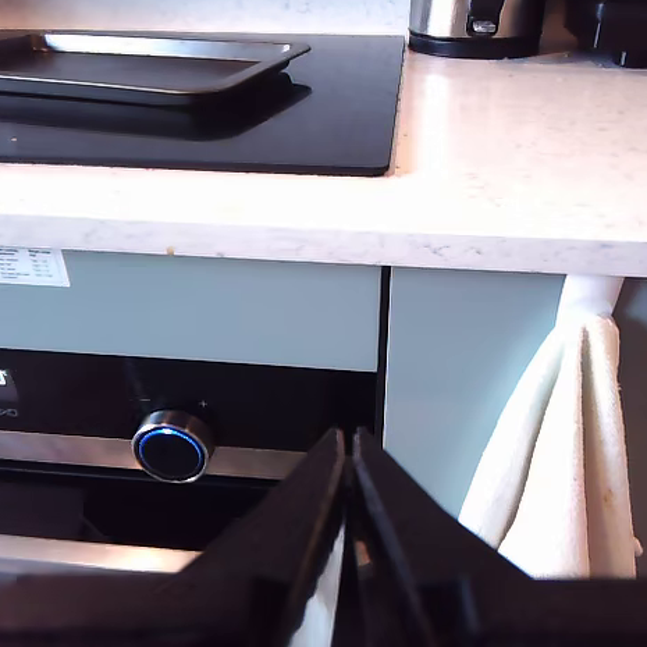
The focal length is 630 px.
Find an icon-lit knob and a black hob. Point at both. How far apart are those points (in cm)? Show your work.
Icon-lit knob: at (171, 441), depth ≈ 40.5 cm
Black hob: at (323, 117), depth ≈ 45.1 cm
Offset across the image ≈ 24.2 cm
Depth offset = 45.1 - 40.5 = 4.6 cm
Total distance = sqrt(offset across the image^2 + depth offset^2) = sqrt(24.2^2 + 4.6^2) = 24.6 cm
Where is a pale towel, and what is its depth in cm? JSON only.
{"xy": [548, 501], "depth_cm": 33.2}
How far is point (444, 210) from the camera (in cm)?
31.0
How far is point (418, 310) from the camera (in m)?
0.325
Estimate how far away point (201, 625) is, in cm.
5.2
